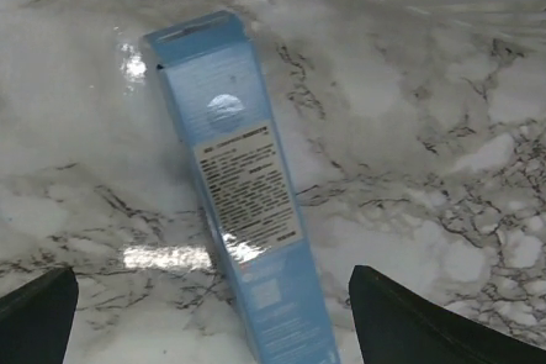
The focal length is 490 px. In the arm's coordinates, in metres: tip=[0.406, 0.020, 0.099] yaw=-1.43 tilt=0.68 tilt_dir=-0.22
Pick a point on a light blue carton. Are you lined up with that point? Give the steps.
Light blue carton: pixel (203, 59)
Going straight down, the gripper lands at: (168, 214)
Offset right in the image ≈ 0.012 m
Offset up in the image ≈ 0.067 m
Image right, in the arm's axes = (cos(yaw), sin(yaw)) = (cos(-1.43), sin(-1.43)) = (0.140, -0.990)
Image up, in the arm's axes = (-sin(yaw), cos(yaw)) = (0.990, 0.140)
Move = offset right × image right + offset up × image up = 0.012 × (0.140, -0.990) + 0.067 × (0.990, 0.140) = (0.068, -0.002) m
New position = tip + move = (0.406, 0.020) + (0.068, -0.002) = (0.474, 0.018) m
Distance to move = √(0.068² + (-0.002)²) = 0.068 m
Lined up (within 0.02 m)? 0.068 ≥ 0.02, so no
